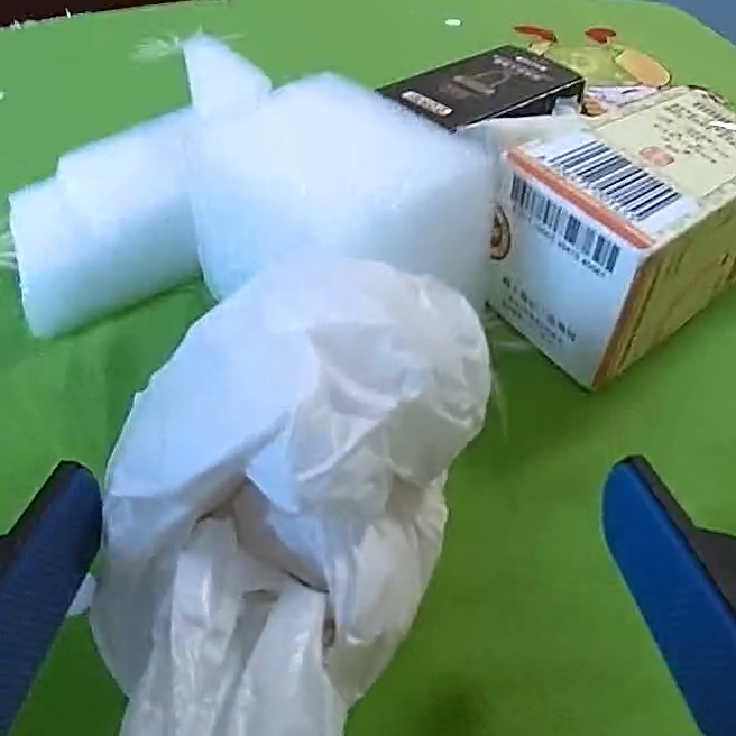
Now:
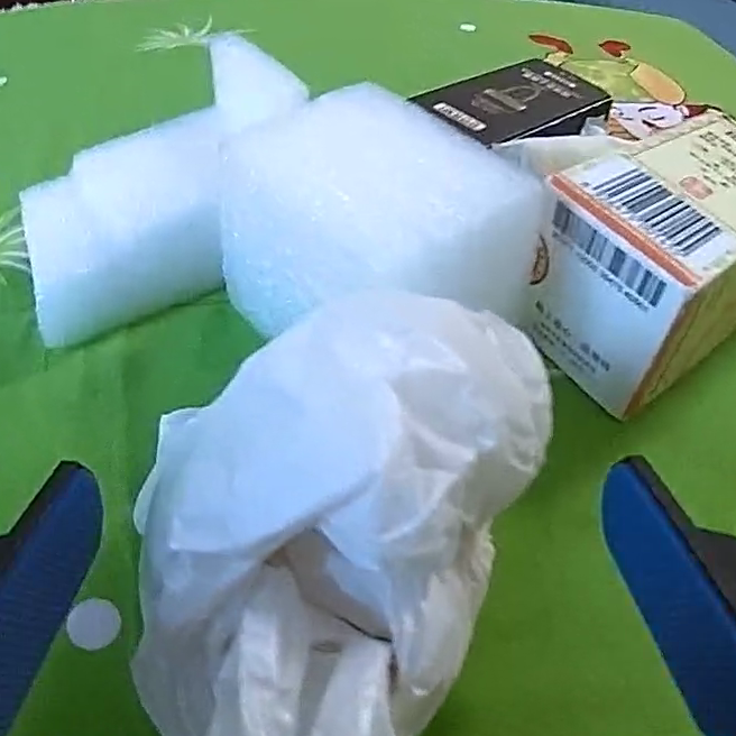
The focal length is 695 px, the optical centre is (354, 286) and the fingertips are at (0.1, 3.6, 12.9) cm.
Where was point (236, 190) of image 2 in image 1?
[201, 178]
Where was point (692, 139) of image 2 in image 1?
[657, 111]
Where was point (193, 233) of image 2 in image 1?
[171, 225]
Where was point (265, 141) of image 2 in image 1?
[229, 132]
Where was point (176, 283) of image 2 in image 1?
[157, 273]
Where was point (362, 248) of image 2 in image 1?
[317, 225]
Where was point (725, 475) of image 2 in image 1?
[703, 446]
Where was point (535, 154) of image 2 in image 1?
[499, 133]
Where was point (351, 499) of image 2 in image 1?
[267, 441]
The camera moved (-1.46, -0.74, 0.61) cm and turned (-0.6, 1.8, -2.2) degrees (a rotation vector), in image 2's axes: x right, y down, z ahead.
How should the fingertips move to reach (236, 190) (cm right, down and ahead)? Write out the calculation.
Same point in image 1: (201, 178)
Lens distortion: small
Without the rotation = (201, 178) rotated by (0.6, -1.8, 2.2) degrees = (182, 163)
Parallax in x = 182 - 236 = -54 px
Pixels from centre = 182 - 354 = -172 px
Depth = (focal length * move right - pixels from centre * move ahead) / parallax = (695 * (-1.46) - (-172) * 0.61) / (-54) = (-1014.7 - (-104.92)) / (-54) = -909.78 / (-54) = 16.8 cm
Right of the camera = (x - centre x) * depth / focal length = (236 - 354) * 16.8 / 695 = -2.9 cm
Down from the camera = (y - centre y) * depth / focal length = (190 - 286) * 16.8 / 695 = -2.3 cm
From the fingertips = (right, down, depth) - fingertips = (-2.9, -2.3, 16.8) - (0.1, 3.6, 12.9) = (-3.0, -5.9, 3.9) cm
Between the fingers? no
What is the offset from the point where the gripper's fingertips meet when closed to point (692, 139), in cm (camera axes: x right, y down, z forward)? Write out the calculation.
Same point in image 1: (657, 111)
Lens distortion: too large to triangulate
Depth by eye ≈ 19.9 cm
Right of the camera ≈ 10.8 cm
Down from the camera ≈ -4.7 cm
From the fingertips = (right, down, depth) - fingertips = (10.8, -4.7, 19.9) - (0.1, 3.6, 12.9) = (10.7, -8.3, 7.0) cm
Between the fingers? no
